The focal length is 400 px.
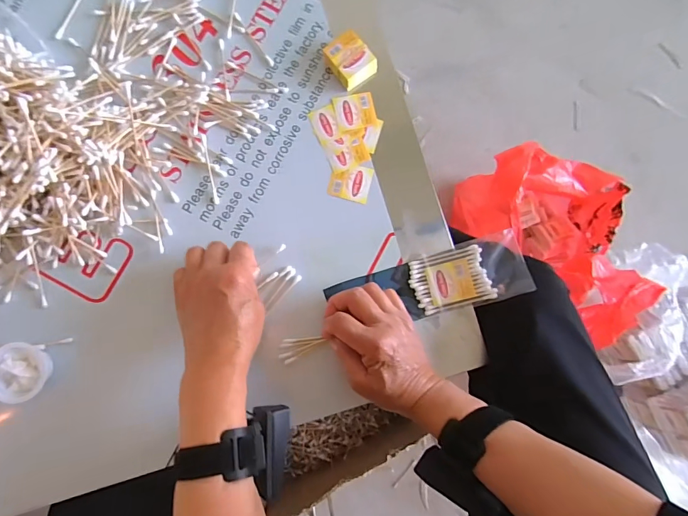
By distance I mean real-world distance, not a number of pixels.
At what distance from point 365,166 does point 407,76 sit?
0.617 metres

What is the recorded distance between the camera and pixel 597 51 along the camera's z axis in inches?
38.60

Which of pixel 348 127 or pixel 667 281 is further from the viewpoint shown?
pixel 667 281

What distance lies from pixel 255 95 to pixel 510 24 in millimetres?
822

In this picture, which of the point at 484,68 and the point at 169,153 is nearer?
the point at 169,153

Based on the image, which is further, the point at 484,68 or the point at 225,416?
the point at 484,68

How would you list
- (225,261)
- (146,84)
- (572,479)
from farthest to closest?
(146,84) → (225,261) → (572,479)

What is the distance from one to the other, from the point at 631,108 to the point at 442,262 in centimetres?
88.5

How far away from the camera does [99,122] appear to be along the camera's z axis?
0.385 meters

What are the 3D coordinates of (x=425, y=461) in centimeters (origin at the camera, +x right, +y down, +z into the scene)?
(7.4, 18.7, 37.2)

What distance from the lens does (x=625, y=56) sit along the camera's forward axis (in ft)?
3.266

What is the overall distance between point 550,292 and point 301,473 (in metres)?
0.622

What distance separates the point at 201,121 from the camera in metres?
0.416

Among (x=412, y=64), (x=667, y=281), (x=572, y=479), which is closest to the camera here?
(x=572, y=479)

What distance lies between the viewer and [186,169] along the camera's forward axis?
41.4cm

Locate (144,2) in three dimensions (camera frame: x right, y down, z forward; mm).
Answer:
(-219, -279, 421)

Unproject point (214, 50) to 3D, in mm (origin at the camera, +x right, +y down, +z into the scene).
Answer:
(-144, -229, 431)

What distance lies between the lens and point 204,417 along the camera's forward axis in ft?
0.985

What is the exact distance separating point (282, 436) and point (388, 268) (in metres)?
0.195

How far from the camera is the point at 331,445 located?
779 millimetres

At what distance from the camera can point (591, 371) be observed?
383mm

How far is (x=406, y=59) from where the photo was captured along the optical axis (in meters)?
0.954

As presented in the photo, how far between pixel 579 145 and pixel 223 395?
0.993 metres
